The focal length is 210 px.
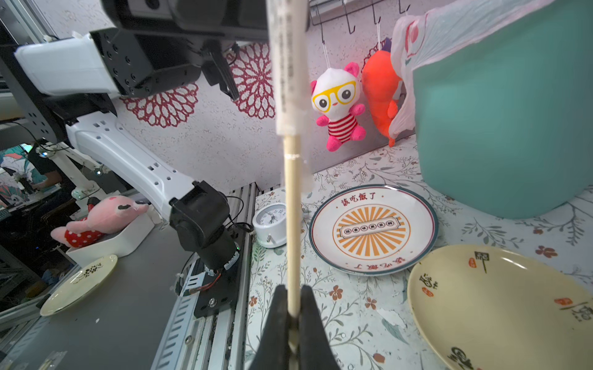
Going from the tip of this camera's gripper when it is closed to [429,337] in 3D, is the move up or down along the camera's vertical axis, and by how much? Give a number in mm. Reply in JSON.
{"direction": "down", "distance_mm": 94}

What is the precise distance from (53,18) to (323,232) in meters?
0.752

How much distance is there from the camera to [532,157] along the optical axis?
239 mm

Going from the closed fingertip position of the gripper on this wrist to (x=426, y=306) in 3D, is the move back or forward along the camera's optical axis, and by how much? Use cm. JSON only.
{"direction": "forward", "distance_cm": 13.8}

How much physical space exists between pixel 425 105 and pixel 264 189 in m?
0.524

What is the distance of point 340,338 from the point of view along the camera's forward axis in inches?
9.51

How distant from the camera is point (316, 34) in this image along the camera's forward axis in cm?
53.0

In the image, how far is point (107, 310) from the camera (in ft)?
1.359

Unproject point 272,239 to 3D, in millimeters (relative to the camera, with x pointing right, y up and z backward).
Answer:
(-40, -101, -388)

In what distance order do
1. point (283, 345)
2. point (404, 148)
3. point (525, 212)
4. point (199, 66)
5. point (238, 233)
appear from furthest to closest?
point (404, 148), point (238, 233), point (525, 212), point (199, 66), point (283, 345)

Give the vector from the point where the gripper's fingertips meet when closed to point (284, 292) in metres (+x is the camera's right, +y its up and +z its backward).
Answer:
(-0.005, 0.007, 0.008)

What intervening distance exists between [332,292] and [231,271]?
0.187 m

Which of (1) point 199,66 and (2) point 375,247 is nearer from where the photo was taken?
(1) point 199,66

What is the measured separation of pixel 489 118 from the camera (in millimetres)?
244

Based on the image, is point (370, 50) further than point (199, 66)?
Yes

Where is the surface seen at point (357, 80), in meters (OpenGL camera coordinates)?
(0.158, 0.235, -0.518)

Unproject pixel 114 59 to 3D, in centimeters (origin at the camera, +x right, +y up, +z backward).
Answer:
(-17.8, 11.2, -20.5)

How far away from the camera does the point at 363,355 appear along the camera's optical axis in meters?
0.221

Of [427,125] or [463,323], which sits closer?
[463,323]

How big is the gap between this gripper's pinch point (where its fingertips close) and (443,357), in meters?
0.187

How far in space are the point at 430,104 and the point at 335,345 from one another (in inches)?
12.83

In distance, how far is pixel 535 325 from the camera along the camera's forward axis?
19.4 centimetres

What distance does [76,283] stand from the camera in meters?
0.523

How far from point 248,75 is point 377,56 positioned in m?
0.343

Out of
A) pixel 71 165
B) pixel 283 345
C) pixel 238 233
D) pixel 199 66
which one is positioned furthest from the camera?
pixel 71 165

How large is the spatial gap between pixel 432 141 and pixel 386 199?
12.0 centimetres

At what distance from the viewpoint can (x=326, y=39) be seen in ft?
1.756
